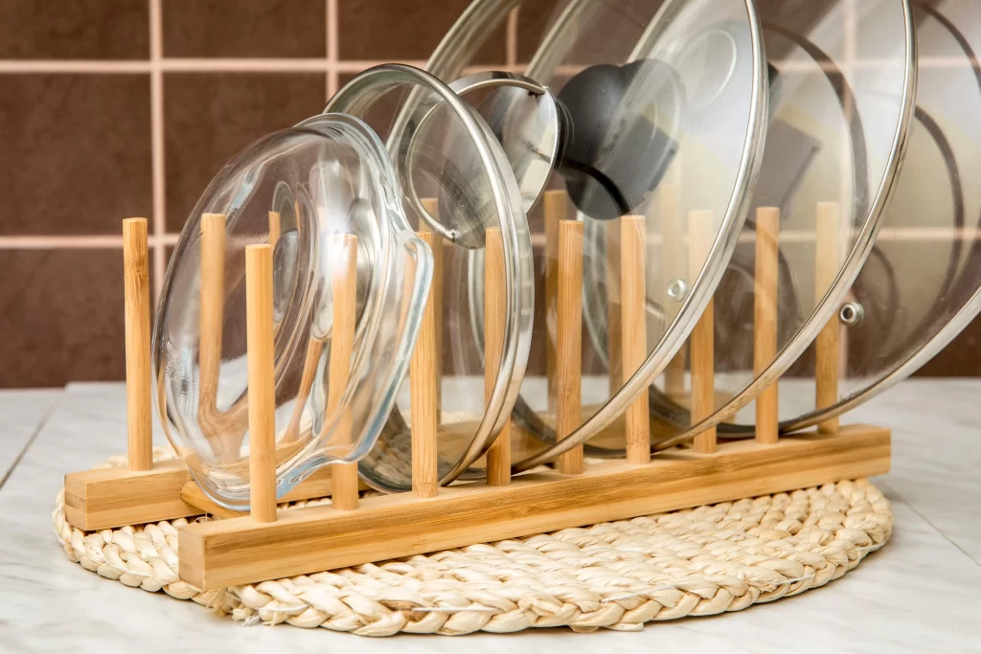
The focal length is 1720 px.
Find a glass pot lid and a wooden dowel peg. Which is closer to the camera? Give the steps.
Glass pot lid: pixel (475, 223), depth ≈ 74.5 cm
Wooden dowel peg: pixel (261, 382), depth ≈ 67.7 cm
Comparison: 67.7 < 74.5
Answer: wooden dowel peg
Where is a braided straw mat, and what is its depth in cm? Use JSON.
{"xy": [536, 568], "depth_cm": 72.2}
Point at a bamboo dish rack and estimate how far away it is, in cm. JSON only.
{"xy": [500, 491], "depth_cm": 75.4}
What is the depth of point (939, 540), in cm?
81.5
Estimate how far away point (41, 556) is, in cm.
77.6
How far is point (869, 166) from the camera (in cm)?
78.7
